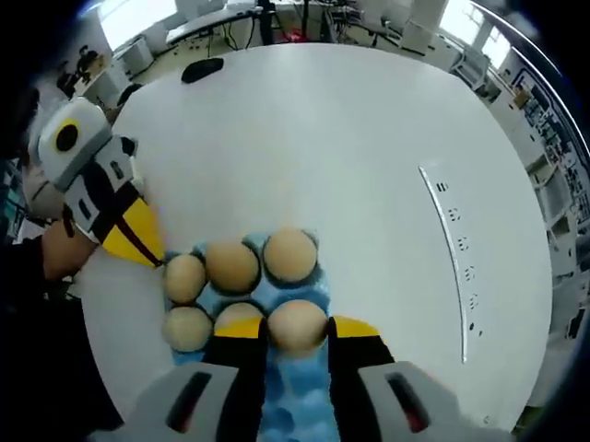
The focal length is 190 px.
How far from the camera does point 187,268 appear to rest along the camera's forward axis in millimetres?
138

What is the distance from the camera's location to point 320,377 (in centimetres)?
12.8

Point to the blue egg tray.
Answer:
(292, 406)

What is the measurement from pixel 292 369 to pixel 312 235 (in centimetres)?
12.7

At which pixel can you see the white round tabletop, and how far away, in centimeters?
(350, 157), 22.4 centimeters

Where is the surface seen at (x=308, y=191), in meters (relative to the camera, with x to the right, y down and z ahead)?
(0.011, -0.040, 0.207)

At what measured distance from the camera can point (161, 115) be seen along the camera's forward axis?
0.256 meters

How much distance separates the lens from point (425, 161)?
23.0 centimetres

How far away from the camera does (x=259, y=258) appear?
0.152 m

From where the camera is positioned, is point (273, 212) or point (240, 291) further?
point (273, 212)

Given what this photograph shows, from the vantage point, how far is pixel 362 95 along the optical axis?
0.887ft

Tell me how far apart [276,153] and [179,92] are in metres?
0.304

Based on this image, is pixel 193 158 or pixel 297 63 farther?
pixel 297 63

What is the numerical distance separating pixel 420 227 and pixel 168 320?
27.3 centimetres

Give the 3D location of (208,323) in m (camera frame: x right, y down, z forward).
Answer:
(-0.073, 0.079, 0.133)

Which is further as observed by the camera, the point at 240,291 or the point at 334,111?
the point at 334,111

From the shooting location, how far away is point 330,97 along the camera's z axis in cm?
26.3

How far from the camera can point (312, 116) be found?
0.245 m

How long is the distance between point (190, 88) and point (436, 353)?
1.980 feet
